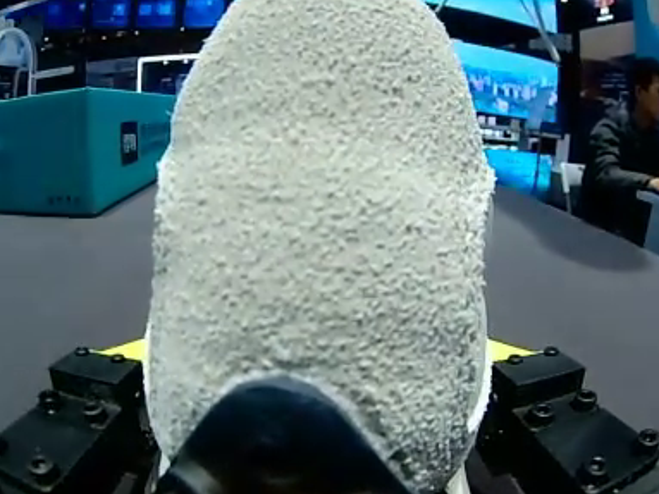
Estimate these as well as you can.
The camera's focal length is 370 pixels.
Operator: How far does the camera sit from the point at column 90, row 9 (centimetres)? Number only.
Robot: 357.6
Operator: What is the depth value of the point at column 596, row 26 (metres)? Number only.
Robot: 3.129
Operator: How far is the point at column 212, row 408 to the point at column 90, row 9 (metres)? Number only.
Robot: 5.981
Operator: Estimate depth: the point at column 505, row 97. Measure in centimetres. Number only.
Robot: 246.2
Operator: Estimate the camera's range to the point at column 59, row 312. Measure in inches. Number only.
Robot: 6.8
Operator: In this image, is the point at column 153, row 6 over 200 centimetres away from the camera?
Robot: yes
